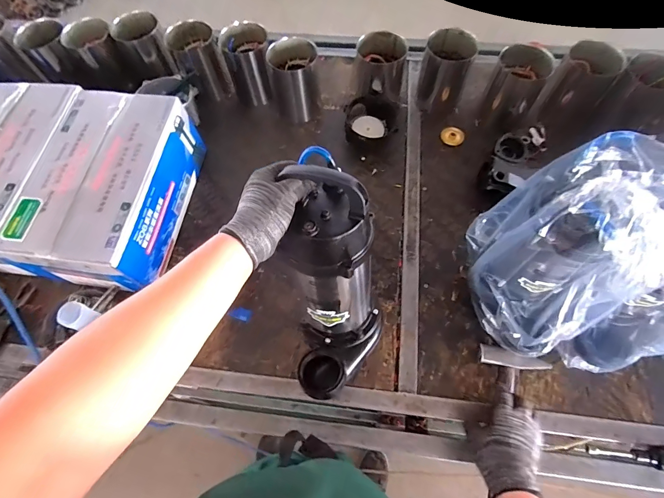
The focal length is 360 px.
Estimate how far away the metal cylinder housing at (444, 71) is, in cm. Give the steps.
Edges: (459, 28), (426, 112)
Real size ≈ 23.3 cm
Size in pixels = sqrt((459 - 426)^2 + (112 - 28)^2) = 90 px
Depth = focal length * real size / size in pixels = 360 * 23.3 / 90 = 93.2 cm
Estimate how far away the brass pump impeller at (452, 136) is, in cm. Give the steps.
Edges: (439, 136), (464, 136)
Real size ≈ 6.6 cm
Size in pixels = 464 - 439 = 25 px
Depth = focal length * real size / size in pixels = 360 * 6.6 / 25 = 95.0 cm
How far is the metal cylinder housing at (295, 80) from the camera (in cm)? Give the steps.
Edges: (291, 36), (294, 124)
Real size ≈ 22.7 cm
Size in pixels = sqrt((294 - 291)^2 + (124 - 36)^2) = 88 px
Depth = focal length * real size / size in pixels = 360 * 22.7 / 88 = 92.9 cm
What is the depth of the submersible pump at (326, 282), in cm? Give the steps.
Edges: (311, 164), (328, 398)
Real size ≈ 33.7 cm
Size in pixels = sqrt((328 - 311)^2 + (398 - 164)^2) = 235 px
Depth = focal length * real size / size in pixels = 360 * 33.7 / 235 = 51.6 cm
